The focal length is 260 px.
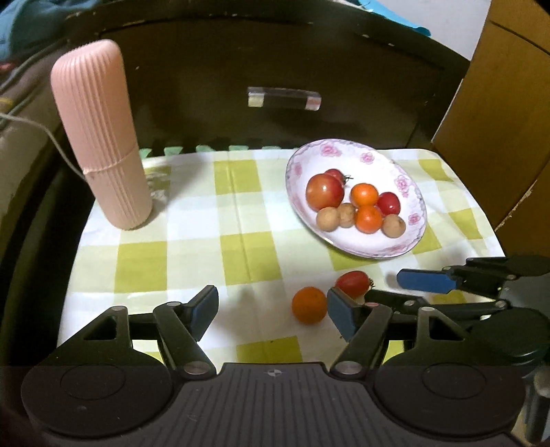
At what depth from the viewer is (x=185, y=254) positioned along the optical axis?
248 millimetres

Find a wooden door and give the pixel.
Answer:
(498, 112)

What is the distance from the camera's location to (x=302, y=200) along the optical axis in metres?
0.290

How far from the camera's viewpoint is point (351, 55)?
0.832ft

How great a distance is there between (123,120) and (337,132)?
29.1cm

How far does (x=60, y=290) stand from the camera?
19.6 centimetres

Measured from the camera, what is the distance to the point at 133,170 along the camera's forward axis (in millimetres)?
203

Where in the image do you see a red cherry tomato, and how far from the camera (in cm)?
[353,282], 23.5 cm

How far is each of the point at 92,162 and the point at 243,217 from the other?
0.556 ft

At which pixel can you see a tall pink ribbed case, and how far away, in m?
(99, 138), 0.152 m

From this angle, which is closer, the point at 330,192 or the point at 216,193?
the point at 330,192

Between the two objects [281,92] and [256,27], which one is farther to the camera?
[281,92]

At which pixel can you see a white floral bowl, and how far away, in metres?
(409, 237), 0.272 metres

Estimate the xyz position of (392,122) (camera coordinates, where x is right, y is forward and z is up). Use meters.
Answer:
(0.183, 0.345, 0.172)

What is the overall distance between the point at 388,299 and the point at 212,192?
0.734ft

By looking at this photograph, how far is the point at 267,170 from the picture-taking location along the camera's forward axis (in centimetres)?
32.9

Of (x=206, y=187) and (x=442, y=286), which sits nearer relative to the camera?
(x=442, y=286)

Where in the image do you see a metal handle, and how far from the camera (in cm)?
(283, 98), 28.3 cm

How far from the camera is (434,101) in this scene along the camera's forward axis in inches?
12.20

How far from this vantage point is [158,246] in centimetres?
24.8

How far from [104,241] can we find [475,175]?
100.2 cm

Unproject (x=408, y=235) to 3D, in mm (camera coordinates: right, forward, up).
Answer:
(157, 276, -2)
